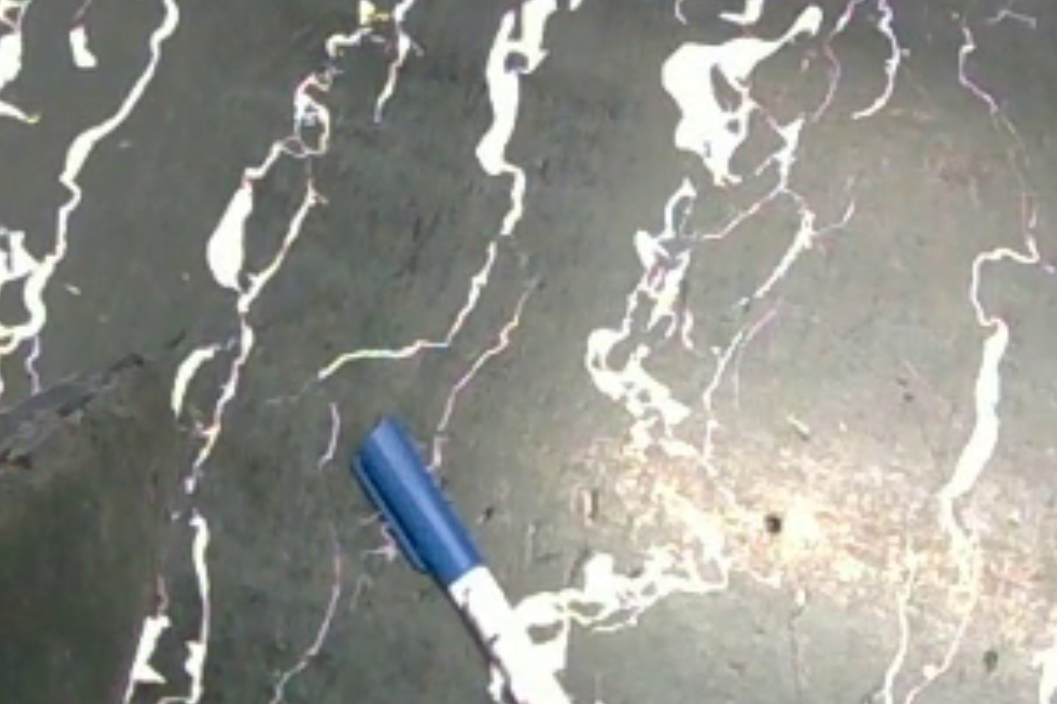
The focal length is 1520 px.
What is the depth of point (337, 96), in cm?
39.5
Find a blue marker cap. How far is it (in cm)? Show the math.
Location: (390, 464)
Endpoints: (369, 437), (458, 575)
Size in pixels = √((458 − 369)² + (575 − 437)²) = 164 px
Physical size ≈ 3.9 cm
Distance = focal length × physical size ÷ size in pixels = 1520 × 3.9 ÷ 164 = 36.1 cm
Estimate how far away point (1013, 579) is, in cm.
38.5
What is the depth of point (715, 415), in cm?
38.6
